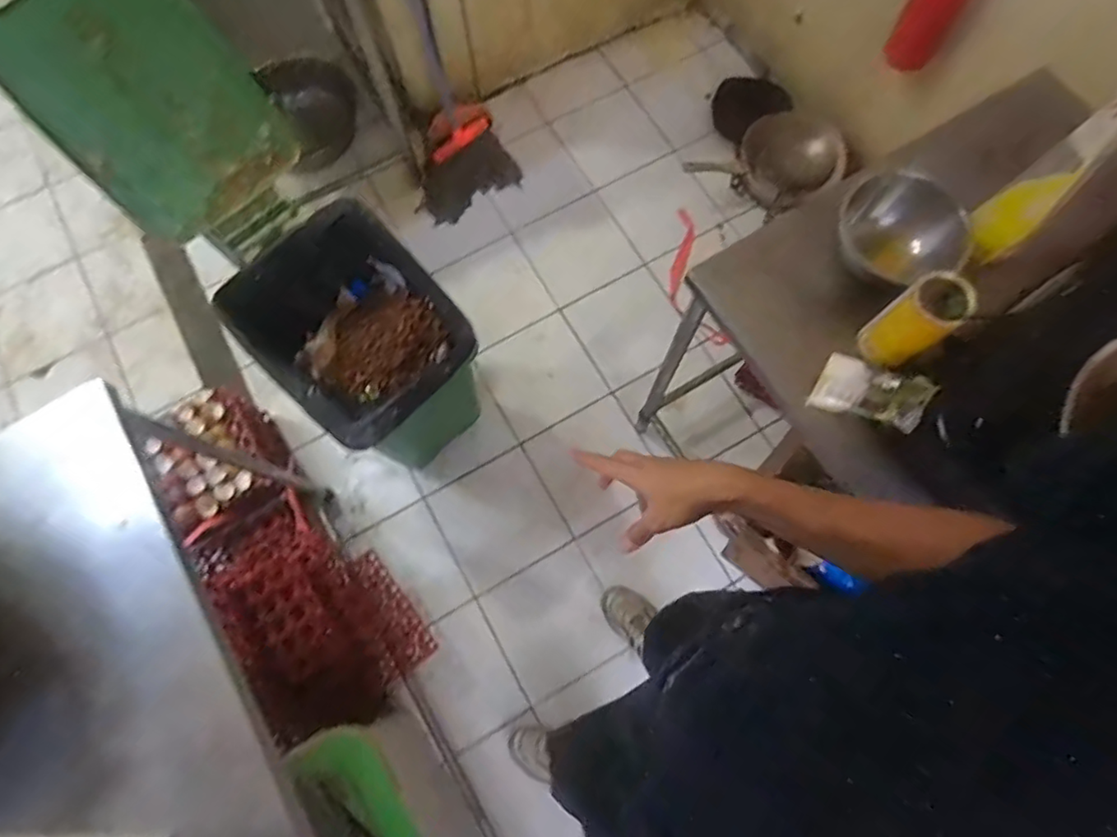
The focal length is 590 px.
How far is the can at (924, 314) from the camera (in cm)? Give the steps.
Edge pixels: (864, 360), (968, 281)
Physical span ≈ 16.8 cm
Span in the image = √((968 − 864)² + (360 − 281)²) = 131 px
Depth = focal length × physical span / span in the image = 590 × 16.8 / 131 = 75.7 cm
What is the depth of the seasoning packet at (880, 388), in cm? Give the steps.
Edge pixels: (817, 379), (925, 409)
Physical span ≈ 14.6 cm
Span in the image = √((925 − 817)² + (409 − 379)²) = 112 px
Depth = focal length × physical span / span in the image = 590 × 14.6 / 112 = 76.9 cm
